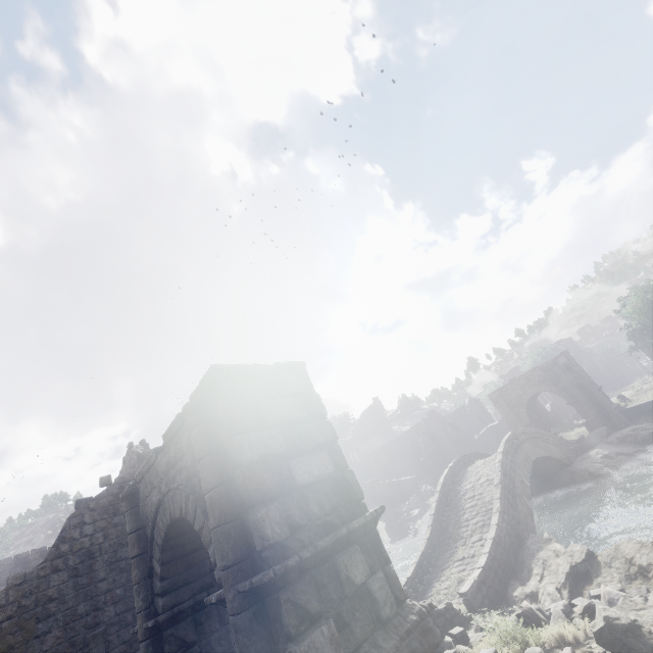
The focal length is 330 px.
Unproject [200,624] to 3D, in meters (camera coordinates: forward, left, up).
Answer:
(8.50, 3.28, -7.77)

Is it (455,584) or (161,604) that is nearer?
(161,604)

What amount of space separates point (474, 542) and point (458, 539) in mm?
1078

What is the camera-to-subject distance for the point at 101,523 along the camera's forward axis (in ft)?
42.5

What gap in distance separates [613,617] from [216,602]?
20.9 feet

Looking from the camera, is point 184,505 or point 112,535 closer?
point 184,505

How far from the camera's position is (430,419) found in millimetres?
41844

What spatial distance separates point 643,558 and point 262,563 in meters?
9.29

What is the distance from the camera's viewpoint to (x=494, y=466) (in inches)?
655

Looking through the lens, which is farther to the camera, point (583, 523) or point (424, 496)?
point (424, 496)

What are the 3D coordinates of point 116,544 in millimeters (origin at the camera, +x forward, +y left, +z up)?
(12836, 8243, -8564)

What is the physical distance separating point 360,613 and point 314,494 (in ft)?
6.45

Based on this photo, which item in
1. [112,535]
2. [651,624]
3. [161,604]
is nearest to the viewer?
[651,624]

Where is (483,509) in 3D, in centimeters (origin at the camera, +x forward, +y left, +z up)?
(1450, -696, -813)

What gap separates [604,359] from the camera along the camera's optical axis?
78.2 m

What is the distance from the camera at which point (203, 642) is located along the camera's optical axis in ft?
27.3

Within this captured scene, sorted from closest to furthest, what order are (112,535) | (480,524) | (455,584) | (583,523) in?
(455,584) → (112,535) → (480,524) → (583,523)

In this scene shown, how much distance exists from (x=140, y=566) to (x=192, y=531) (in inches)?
72.1

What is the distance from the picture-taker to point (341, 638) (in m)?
5.11

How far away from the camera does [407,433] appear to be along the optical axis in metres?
50.7

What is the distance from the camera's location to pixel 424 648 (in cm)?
557

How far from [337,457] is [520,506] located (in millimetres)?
11273

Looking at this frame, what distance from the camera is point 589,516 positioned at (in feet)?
56.4
